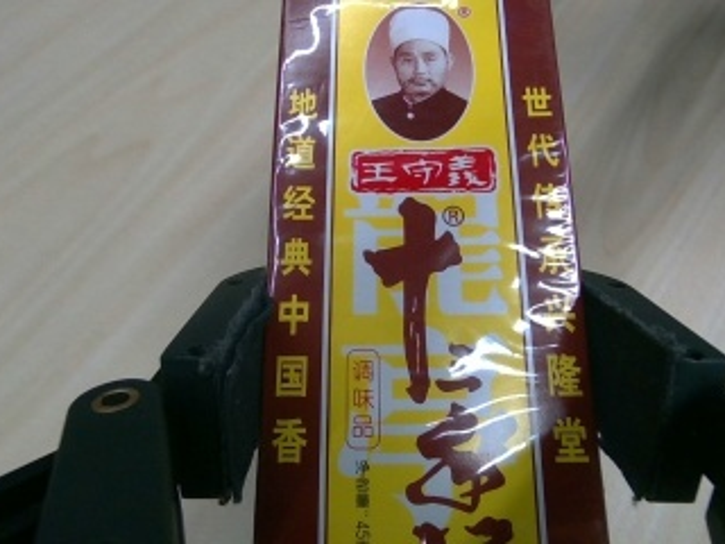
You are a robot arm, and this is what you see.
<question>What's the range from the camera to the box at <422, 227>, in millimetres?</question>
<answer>About 83 millimetres.</answer>
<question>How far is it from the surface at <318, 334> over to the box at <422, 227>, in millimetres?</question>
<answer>About 25 millimetres.</answer>
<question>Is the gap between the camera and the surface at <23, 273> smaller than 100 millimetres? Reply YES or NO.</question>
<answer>NO.</answer>
